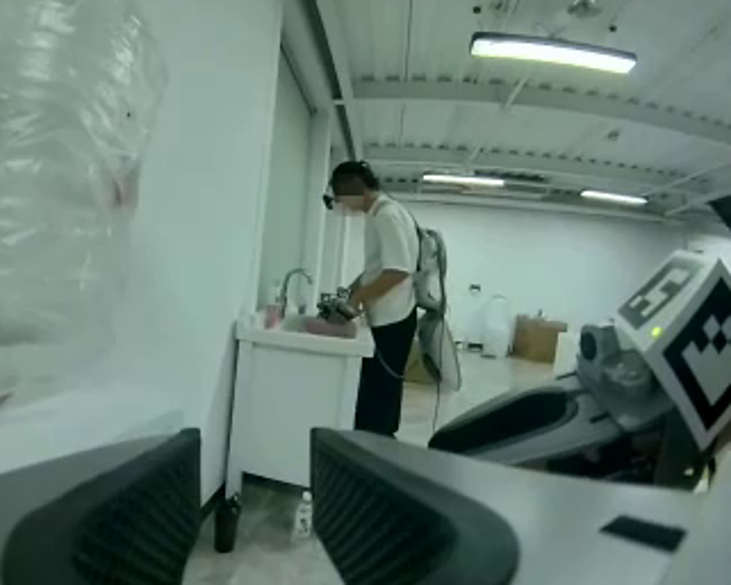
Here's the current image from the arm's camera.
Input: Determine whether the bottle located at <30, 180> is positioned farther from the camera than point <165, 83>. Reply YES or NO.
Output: NO
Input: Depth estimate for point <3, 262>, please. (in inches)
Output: About 6.8in.
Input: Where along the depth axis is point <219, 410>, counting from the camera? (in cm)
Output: Around 116.0cm.
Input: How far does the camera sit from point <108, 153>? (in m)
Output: Looks like 0.242m.
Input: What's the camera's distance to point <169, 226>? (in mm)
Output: The depth is 734mm.
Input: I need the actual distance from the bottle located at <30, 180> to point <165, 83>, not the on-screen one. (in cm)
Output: 23.6cm or so.
